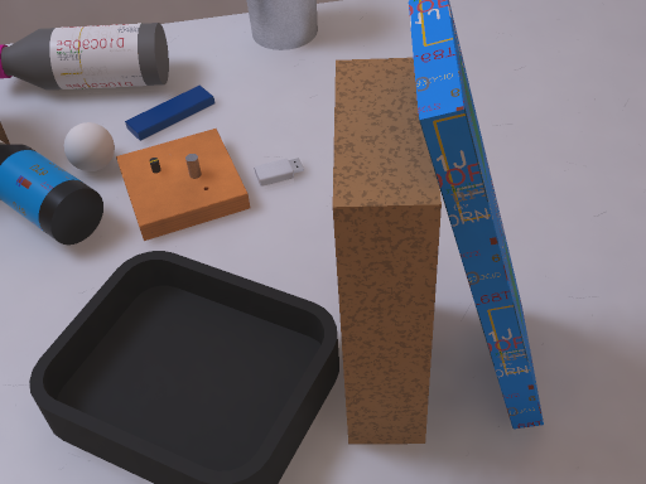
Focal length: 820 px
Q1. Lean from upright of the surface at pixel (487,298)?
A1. ~0°.

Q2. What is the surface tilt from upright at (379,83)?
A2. ~90°.

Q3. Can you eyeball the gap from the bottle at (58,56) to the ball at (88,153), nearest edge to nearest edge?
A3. ~7.1 centimetres.

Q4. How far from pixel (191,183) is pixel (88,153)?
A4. ~8.8 centimetres.

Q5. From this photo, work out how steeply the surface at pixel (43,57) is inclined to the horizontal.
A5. ~52°.

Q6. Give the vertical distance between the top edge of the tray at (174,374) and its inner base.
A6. ~2.8 centimetres.

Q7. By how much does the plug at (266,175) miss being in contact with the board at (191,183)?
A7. ~1.5 centimetres.

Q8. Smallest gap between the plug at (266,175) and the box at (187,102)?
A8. ~9.9 centimetres.

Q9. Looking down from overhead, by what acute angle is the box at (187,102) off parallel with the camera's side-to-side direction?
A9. ~38°.

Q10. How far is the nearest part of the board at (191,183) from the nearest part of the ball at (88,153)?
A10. ~0.4 centimetres.

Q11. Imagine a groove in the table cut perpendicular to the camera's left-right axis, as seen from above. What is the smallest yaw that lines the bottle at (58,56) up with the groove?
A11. ~87°.

